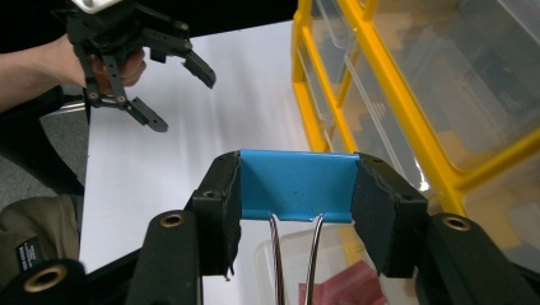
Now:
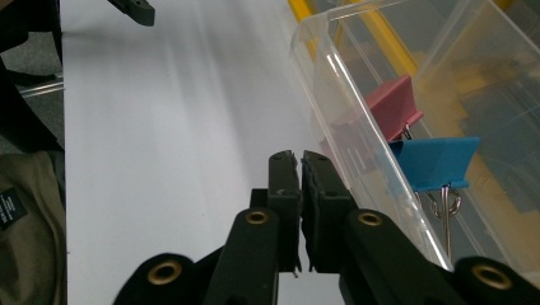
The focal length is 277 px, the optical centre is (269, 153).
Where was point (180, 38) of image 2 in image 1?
[193, 114]
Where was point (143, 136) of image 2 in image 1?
[152, 208]
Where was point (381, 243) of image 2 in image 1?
on the gripper
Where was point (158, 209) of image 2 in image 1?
hidden
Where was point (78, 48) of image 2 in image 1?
[105, 117]
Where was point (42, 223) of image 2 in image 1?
hidden
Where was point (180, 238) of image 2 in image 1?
out of view
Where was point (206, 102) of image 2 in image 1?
hidden
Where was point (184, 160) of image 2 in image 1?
hidden
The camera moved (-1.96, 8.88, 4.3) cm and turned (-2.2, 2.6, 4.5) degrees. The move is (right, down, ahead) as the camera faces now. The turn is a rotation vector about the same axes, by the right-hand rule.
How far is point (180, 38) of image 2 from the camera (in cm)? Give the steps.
Match in image 1: (193, 114)
Lens distortion: small
With the camera's turn undone = (193, 114) rotated by (2.2, -2.6, -4.5) degrees = (176, 109)
Disparity in y = 109 − 38 = 71 px
Pixels from centre = 109 − 153 = -44 px
Depth = (focal length × move down − pixels from centre × move ahead) ÷ disparity = (277 × 8.88 − (-44) × 4.3) ÷ 71 = (2459.76 − (-189.2)) ÷ 71 = 2648.96 ÷ 71 = 37.3 cm
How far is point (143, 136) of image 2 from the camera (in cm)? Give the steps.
Match in image 1: (152, 208)
Lens distortion: small
With the camera's turn undone = (152, 208) rotated by (2.2, -2.6, -4.5) degrees = (142, 208)
Disparity in y = 208 − 136 = 72 px
Pixels from centre = 208 − 153 = 55 px
Depth = (focal length × move down − pixels from centre × move ahead) ÷ disparity = (277 × 8.88 − 55 × 4.3) ÷ 72 = (2459.76 − 236.5) ÷ 72 = 2223.26 ÷ 72 = 30.9 cm
